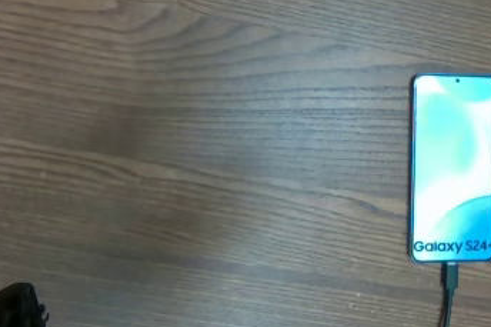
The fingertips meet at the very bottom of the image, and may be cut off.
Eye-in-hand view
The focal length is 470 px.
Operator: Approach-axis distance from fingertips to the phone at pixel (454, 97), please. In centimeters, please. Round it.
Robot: 29
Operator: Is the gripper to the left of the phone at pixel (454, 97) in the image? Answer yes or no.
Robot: yes
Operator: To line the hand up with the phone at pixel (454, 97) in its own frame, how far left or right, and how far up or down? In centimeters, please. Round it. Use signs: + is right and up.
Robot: (15, -6)
